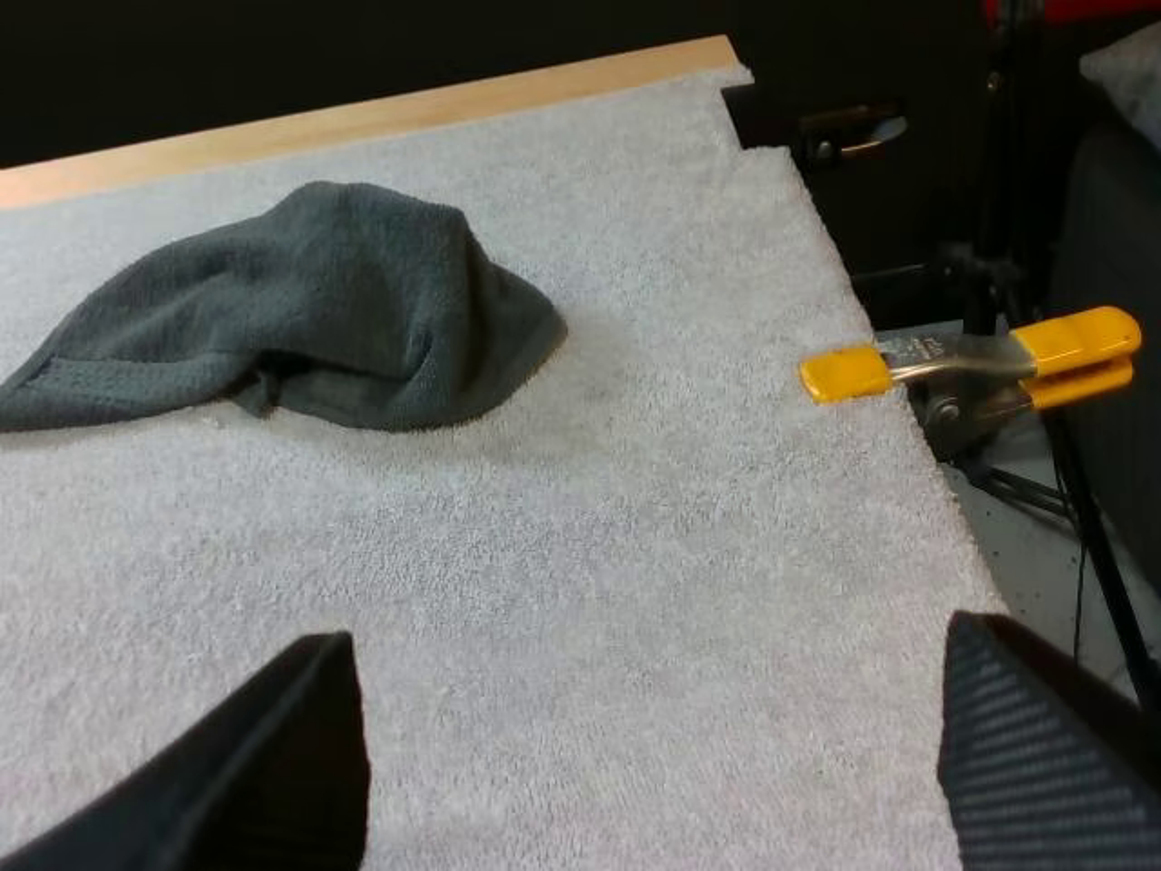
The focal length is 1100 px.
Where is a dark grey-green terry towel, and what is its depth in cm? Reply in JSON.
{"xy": [352, 307], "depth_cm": 46.1}
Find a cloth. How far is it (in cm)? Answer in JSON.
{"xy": [646, 603], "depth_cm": 38.8}
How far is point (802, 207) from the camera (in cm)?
52.5
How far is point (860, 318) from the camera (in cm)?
47.7
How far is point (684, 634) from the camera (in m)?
0.377
